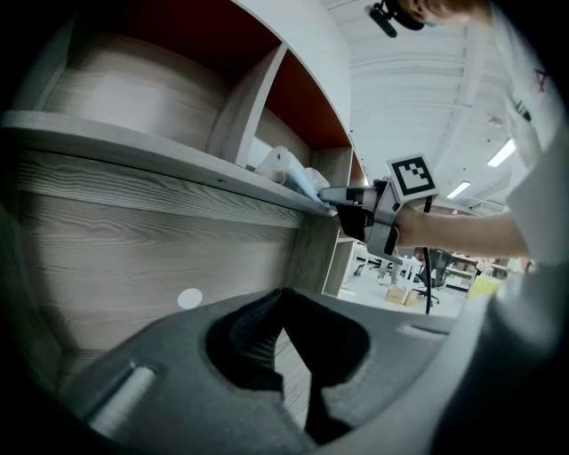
Operator: i need the depth for the spot at 242,182
Reply in plain English.
Robot: The z-distance from the camera to the spot at 242,182 is 12.3 centimeters.
Operator: Identify whichever of the spot at 203,148 and the spot at 390,156 lies farther from the camera. Reply in plain English.
Robot: Comparing how far the spot at 203,148 and the spot at 390,156 are from the camera, the farther is the spot at 390,156.
Operator: Along the viewing direction, how far away is the spot at 357,158? Reply in plain English.
Robot: In this image, the depth of the spot at 357,158 is roughly 38.4 centimeters.
Operator: For the spot at 161,238 and the spot at 269,107, whose distance to the camera is larger? Reply in plain English.
Robot: Seen from the camera, of the spot at 161,238 and the spot at 269,107 the further one is the spot at 269,107.
Operator: I'd like the distance from the camera to the spot at 386,255. Reply in plain English.
Robot: The distance from the camera to the spot at 386,255 is 17.0 centimeters.
